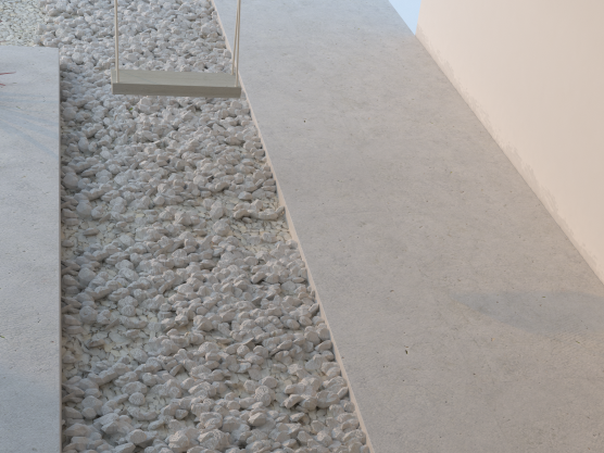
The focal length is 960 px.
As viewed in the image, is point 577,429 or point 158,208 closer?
point 577,429

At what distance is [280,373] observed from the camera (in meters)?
2.93

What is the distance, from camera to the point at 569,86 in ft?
12.4

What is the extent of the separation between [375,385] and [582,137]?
4.69ft

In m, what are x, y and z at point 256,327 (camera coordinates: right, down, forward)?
(-0.14, 0.32, 3.05)

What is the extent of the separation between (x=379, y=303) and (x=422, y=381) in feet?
1.37

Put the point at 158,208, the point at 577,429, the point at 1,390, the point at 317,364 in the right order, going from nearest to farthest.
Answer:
the point at 1,390 → the point at 577,429 → the point at 317,364 → the point at 158,208

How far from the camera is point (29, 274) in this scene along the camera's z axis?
10.0 ft

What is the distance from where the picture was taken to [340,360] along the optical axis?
2.93 metres

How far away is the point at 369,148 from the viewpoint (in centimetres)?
425

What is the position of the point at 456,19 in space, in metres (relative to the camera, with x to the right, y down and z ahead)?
(0.77, -1.02, 4.96)

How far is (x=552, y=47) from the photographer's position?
3.94 meters

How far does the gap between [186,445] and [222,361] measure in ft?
1.34

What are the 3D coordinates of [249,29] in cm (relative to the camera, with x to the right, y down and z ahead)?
(-27, -103, 534)

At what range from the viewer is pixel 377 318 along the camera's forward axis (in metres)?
3.14

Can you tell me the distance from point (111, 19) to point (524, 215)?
8.40ft

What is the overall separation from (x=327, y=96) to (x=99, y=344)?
213 cm

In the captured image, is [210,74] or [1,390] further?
[210,74]

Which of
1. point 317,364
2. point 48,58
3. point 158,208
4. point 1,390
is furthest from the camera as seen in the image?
point 48,58

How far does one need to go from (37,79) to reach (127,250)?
1.29 metres

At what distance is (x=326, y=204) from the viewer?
3771 millimetres

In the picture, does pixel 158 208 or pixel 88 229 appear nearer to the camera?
pixel 88 229

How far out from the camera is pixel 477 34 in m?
4.70
